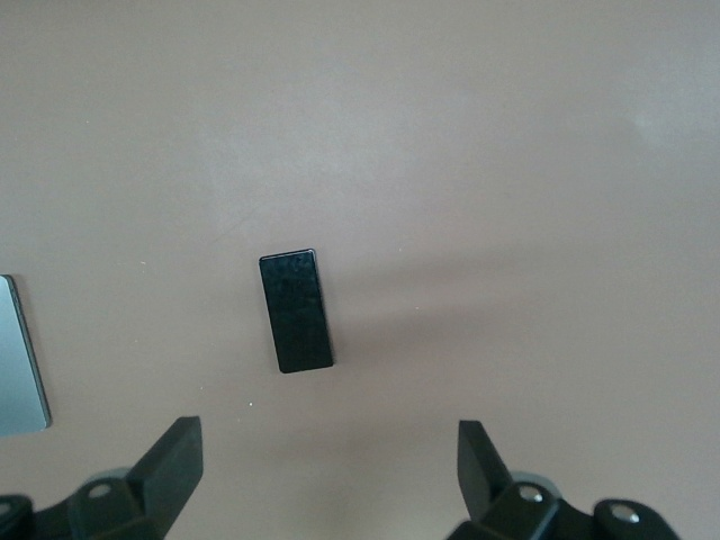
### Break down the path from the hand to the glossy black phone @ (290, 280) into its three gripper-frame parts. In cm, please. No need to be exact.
left: 8 cm, up: 0 cm, forward: 40 cm

